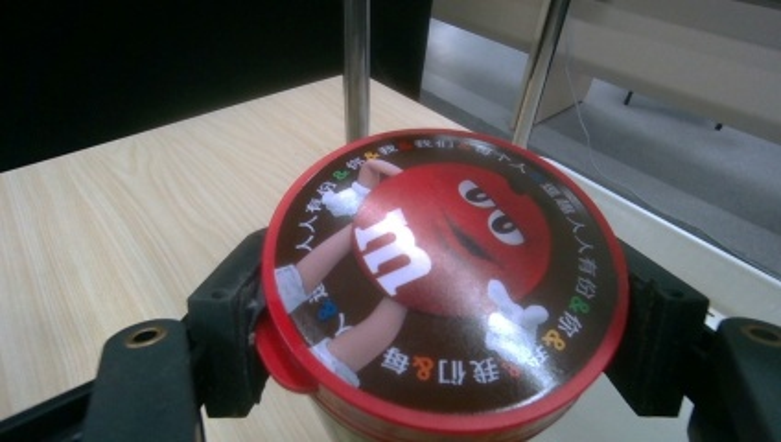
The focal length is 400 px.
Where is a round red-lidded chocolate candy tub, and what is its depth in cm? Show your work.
Location: (441, 326)
Endpoints: (264, 284), (627, 284)
Apparent size = 627 − 264 = 363 px
Physical size ≈ 6.7 cm
Distance = focal length × physical size / apparent size = 400 × 6.7 / 363 = 7.4 cm
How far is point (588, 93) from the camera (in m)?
2.070
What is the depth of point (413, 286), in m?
0.072
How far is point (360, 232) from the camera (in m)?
0.079
